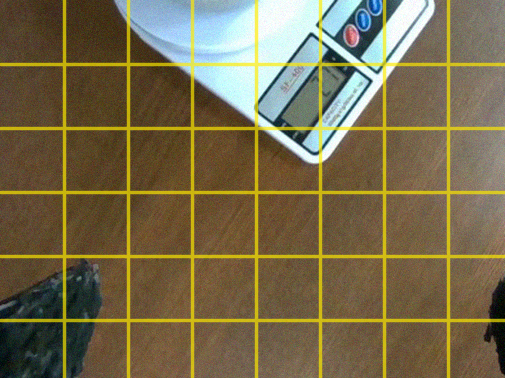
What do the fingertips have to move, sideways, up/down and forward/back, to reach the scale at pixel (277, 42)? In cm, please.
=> 1.7cm to the left, 0.9cm up and 22.2cm forward, gripper frame.
